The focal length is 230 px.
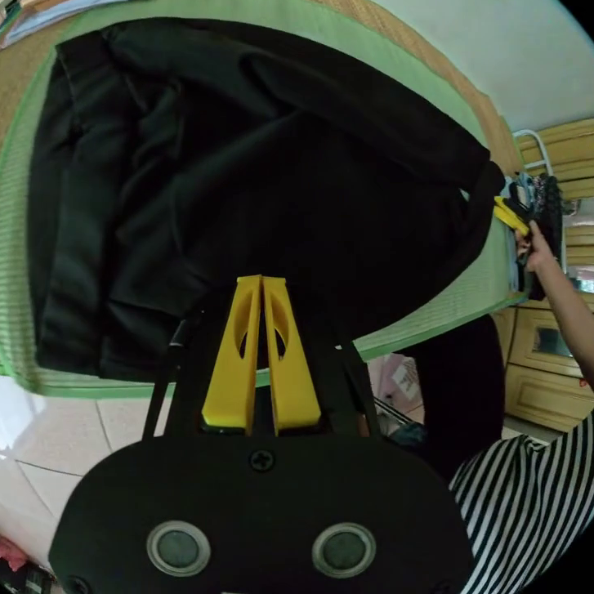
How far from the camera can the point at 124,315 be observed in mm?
171

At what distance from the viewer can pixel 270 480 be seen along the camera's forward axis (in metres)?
0.04

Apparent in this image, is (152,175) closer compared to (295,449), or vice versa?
(295,449)

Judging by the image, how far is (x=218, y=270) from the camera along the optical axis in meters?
0.20

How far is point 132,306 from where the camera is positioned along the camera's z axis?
0.17 m

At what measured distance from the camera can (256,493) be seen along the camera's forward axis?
41 mm

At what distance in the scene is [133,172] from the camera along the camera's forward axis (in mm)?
155

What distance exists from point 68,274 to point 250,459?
0.23 meters

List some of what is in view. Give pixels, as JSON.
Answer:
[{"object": "green mat", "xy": [10, 215]}, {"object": "black pants", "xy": [234, 166]}, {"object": "striped sleeve", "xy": [544, 493]}]

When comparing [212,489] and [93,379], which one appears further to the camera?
[93,379]

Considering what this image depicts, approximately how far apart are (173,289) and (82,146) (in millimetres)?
177

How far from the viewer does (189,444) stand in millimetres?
47

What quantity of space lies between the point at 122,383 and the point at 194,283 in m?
0.13

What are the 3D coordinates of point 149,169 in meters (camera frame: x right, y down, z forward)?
(-0.131, -0.117, 0.161)

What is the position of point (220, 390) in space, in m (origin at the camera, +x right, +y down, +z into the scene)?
(-0.024, 0.030, 0.067)

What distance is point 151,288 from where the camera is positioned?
180 mm
